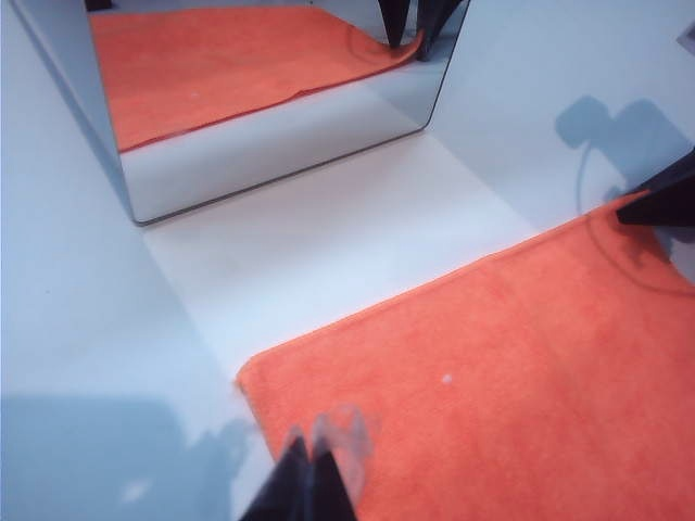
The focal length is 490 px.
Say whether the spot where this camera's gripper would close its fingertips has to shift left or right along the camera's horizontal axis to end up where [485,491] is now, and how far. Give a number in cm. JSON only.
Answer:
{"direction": "right", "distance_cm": 6.6}

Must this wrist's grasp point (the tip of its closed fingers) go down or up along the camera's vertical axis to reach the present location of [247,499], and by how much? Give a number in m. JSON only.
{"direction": "down", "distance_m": 0.056}

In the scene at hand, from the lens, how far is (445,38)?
0.888 ft

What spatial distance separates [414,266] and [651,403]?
5.94 inches

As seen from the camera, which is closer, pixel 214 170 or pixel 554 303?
pixel 214 170

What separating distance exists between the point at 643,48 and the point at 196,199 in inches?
19.06

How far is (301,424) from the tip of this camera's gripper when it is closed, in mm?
122

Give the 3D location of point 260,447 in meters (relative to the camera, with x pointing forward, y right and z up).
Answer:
(0.206, -0.040, -0.077)

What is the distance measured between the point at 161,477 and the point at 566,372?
20.5 cm

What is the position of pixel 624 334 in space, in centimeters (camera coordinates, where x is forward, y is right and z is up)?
(29.6, 16.0, -4.4)

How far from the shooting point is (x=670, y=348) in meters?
0.301

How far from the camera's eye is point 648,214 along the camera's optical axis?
0.323 m

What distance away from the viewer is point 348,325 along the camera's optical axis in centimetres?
24.2

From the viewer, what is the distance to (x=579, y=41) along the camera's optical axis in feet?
1.504

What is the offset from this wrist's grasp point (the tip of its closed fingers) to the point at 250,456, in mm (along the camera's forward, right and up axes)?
(108, -34, -42)

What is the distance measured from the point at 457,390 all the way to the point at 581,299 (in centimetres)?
11.2

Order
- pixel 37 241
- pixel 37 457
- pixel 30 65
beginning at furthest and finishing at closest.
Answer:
pixel 30 65 > pixel 37 241 > pixel 37 457

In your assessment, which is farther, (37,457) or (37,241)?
(37,241)

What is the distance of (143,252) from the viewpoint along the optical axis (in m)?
0.229

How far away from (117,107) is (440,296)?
175mm

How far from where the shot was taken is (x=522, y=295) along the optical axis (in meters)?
0.286

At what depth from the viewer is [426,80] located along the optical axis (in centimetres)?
28.7

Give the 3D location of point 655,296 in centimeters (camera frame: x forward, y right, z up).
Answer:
(32.1, 19.3, -2.3)

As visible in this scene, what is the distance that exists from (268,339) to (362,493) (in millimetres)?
77

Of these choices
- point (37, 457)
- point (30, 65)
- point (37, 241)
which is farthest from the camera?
point (30, 65)

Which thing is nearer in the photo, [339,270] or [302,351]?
[302,351]

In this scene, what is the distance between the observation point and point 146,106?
190 millimetres
